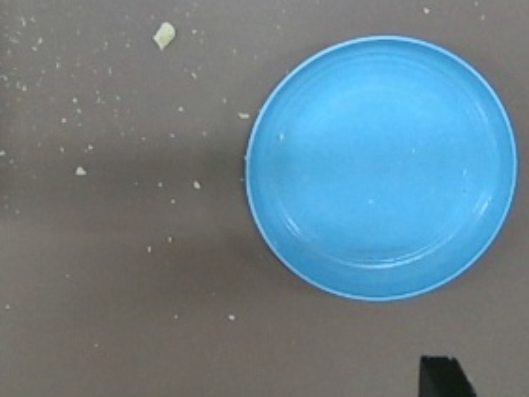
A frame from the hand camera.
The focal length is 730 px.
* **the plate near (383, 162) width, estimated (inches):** 7.8
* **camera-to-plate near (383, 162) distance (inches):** 21.7
